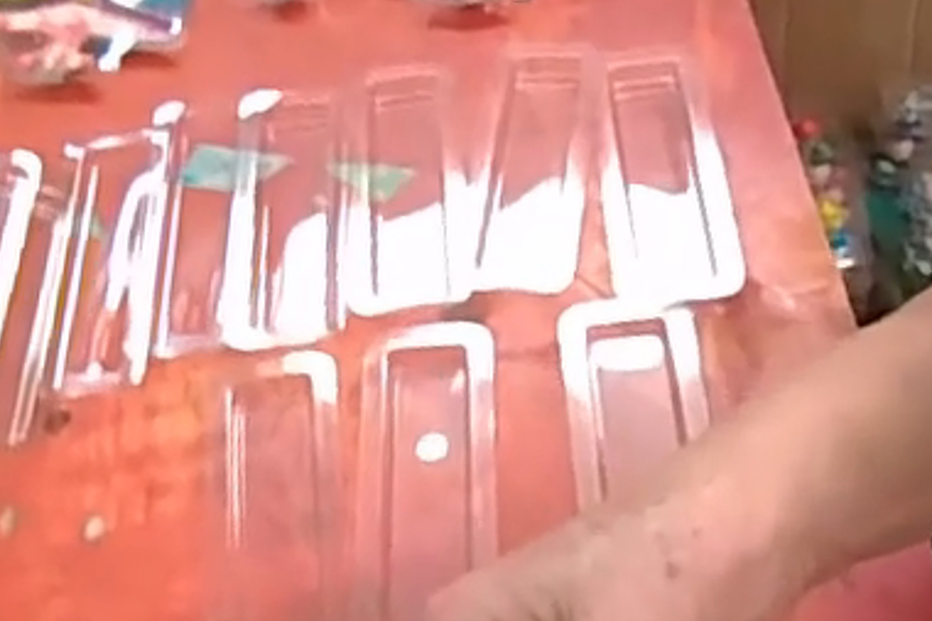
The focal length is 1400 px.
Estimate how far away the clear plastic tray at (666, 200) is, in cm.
56.3
